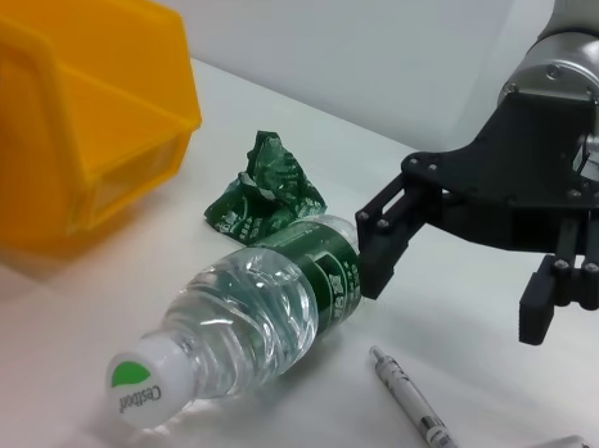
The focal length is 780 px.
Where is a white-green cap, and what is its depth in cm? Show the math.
Position in the image: (149, 378)
Endpoints: (112, 406), (187, 359)
Apparent size = sqrt((187 - 112)^2 + (406 - 359)^2) = 89 px
True size: about 3.6 cm
Distance = focal length * true size / apparent size = 780 * 3.6 / 89 = 31.6 cm
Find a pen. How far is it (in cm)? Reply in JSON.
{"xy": [397, 383], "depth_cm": 40.9}
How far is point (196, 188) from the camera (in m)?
0.558
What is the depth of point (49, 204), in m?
0.384
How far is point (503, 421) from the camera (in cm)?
42.3
